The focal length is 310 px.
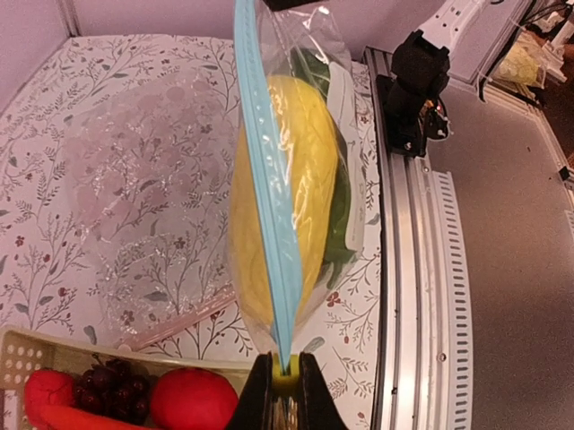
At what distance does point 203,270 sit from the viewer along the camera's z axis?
326mm

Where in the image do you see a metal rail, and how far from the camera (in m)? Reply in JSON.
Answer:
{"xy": [408, 269], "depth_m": 0.356}

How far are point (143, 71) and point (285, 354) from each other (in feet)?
1.83

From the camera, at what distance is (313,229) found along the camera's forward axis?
12.0 centimetres

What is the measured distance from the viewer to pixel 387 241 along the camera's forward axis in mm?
373

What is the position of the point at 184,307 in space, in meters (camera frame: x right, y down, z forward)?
(-0.106, 0.103, 0.303)

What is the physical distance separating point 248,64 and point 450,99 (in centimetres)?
60.0

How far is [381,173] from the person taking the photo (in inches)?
16.79

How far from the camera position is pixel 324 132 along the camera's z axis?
0.439 feet

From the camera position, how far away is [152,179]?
373mm

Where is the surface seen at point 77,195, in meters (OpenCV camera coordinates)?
(-0.278, -0.020, 0.347)

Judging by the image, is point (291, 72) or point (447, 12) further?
point (447, 12)

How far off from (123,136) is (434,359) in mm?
515

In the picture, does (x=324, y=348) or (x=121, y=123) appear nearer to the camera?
(x=324, y=348)

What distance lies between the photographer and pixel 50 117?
408mm

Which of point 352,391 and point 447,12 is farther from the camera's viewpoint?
point 447,12

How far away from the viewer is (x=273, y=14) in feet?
0.48

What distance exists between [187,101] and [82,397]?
16.67 inches
